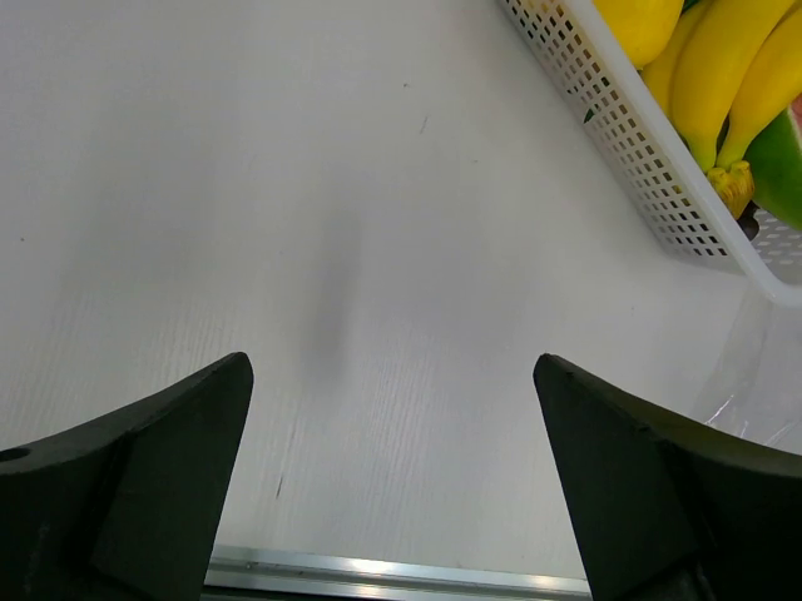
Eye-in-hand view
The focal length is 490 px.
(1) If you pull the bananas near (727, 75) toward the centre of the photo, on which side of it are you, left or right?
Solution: left
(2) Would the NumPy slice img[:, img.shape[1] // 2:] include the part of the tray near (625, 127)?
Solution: yes
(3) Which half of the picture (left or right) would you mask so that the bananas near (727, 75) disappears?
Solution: right
